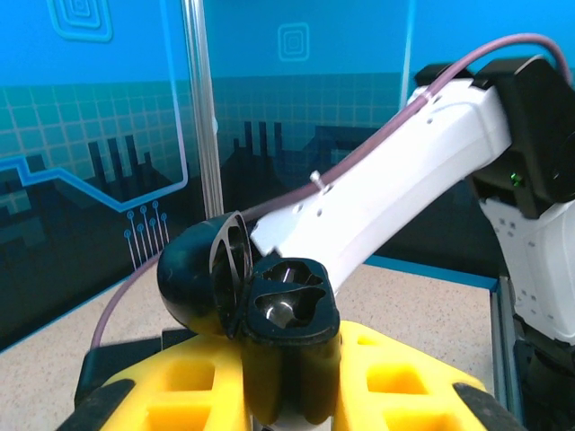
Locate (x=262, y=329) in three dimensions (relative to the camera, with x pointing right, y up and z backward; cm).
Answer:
(-0.5, -2.1, -6.4)

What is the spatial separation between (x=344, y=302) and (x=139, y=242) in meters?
0.49

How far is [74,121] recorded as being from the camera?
639 millimetres

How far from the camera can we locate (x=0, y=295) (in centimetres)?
57.2

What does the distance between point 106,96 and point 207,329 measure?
75.4 cm

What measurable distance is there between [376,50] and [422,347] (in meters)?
0.55

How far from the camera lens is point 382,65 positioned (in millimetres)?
695

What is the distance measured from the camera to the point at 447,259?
30.17 inches

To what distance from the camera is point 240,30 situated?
80.2cm

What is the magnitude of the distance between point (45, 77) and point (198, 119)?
0.37 metres

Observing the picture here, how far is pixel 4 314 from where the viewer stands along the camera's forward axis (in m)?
0.58

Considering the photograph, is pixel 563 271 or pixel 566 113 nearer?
pixel 566 113

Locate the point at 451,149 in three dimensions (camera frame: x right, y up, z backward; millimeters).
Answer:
(105, 42, -222)

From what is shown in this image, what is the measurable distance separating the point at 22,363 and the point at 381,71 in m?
0.81

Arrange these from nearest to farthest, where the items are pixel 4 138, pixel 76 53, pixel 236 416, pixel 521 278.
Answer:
pixel 236 416 < pixel 521 278 < pixel 4 138 < pixel 76 53

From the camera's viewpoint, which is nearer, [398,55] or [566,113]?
[566,113]

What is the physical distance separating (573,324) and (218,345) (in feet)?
1.39

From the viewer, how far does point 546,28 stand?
1.851 ft

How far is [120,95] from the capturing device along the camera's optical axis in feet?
2.35

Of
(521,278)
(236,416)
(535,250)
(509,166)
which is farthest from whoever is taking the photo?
(521,278)

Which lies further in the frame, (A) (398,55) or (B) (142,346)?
(A) (398,55)

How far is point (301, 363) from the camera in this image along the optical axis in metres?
0.06

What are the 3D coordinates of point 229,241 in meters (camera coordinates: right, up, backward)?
(-0.015, -0.007, -0.088)
